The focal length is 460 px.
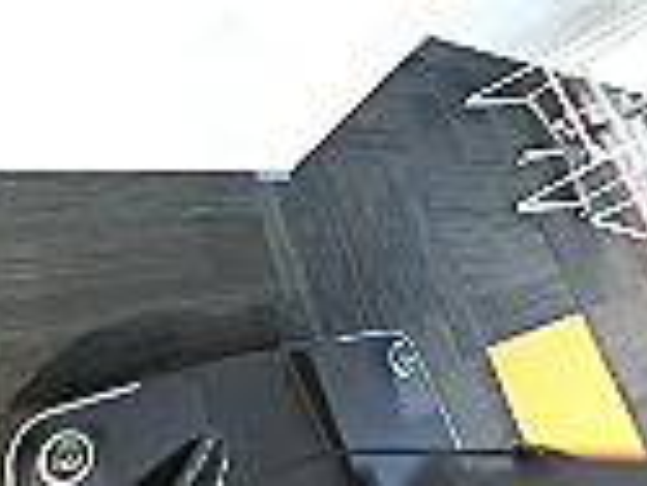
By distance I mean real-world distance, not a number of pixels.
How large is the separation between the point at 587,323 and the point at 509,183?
1.912ft

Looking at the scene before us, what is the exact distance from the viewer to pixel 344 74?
0.90 m

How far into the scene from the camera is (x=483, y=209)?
66.28 inches

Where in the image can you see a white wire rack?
(587,142)

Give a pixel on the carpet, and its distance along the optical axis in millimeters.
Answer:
[137, 271], 868 millimeters

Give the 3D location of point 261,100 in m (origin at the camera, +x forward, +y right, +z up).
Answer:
(0.886, -0.120, 0.272)

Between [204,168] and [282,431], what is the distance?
0.63 m

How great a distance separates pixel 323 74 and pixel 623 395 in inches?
62.55

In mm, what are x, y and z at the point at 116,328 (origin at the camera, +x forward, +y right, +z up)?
(802, -374, -154)

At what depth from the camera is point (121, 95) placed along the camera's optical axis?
729mm

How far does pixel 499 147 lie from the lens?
6.361 feet

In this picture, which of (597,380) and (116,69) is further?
(597,380)

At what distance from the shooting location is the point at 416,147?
1.60 m

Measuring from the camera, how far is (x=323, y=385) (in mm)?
698

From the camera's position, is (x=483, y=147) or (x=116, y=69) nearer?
(x=116, y=69)

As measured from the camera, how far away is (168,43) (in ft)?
2.20

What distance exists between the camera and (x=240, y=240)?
1043 millimetres

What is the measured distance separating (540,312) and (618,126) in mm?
945
